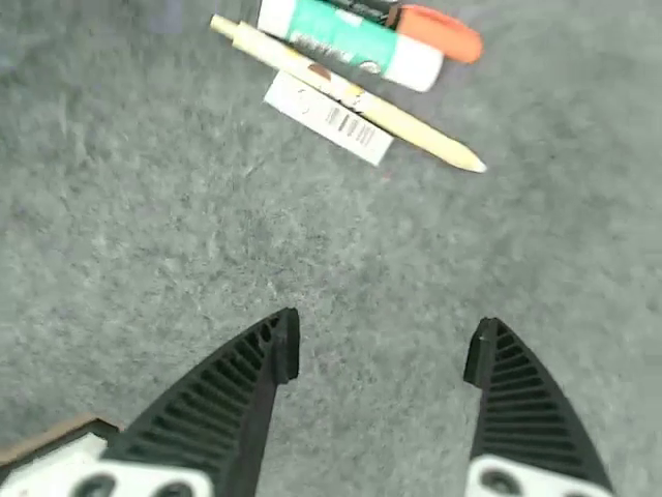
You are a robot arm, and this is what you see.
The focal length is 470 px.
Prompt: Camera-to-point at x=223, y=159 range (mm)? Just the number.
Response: 223

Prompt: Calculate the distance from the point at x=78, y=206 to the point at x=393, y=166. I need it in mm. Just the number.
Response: 152

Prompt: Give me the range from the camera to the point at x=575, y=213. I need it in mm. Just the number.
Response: 254

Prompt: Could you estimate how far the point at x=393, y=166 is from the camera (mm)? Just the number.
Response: 235

